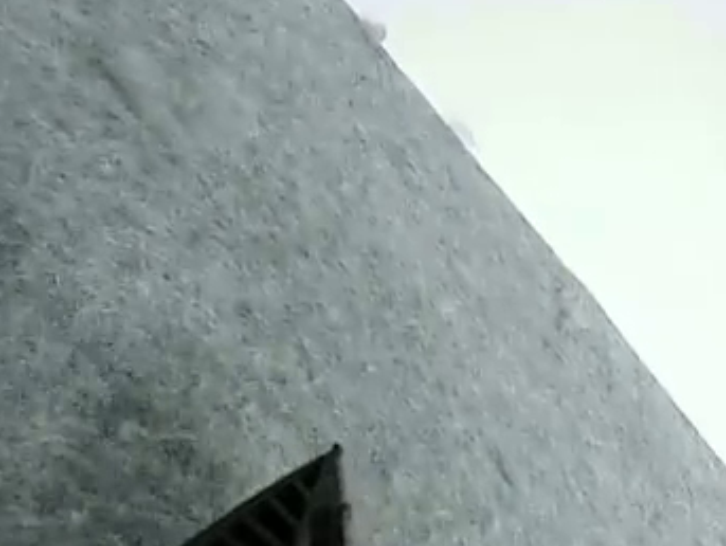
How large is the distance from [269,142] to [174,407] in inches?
5.02

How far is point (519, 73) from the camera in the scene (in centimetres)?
44.8

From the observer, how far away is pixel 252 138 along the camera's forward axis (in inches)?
13.30

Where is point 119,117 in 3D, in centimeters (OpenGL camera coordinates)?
(-7.2, 4.6, -29.2)

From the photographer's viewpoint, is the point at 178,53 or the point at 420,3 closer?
the point at 178,53

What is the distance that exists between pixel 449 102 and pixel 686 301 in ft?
0.519

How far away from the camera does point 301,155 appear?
356 mm

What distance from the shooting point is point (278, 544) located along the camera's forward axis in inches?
4.40

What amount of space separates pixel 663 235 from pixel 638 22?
106mm

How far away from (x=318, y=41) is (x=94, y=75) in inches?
5.46

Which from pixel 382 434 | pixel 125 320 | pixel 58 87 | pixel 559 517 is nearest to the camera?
pixel 125 320

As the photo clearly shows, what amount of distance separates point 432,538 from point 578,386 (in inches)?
6.28

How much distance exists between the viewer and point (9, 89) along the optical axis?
0.869ft

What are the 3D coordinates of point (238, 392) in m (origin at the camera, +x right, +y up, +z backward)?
(-0.035, -0.034, -0.268)

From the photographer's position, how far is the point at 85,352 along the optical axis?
236mm

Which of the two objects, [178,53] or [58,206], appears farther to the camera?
[178,53]

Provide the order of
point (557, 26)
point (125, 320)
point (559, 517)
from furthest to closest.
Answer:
point (557, 26)
point (559, 517)
point (125, 320)

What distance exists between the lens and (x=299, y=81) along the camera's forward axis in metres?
0.383

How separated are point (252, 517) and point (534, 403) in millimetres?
292

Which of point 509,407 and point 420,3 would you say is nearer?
point 509,407

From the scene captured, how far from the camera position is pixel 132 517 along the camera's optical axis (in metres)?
0.220

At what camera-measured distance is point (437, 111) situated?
467 millimetres

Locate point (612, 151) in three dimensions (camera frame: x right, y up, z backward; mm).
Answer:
(119, 58, -455)
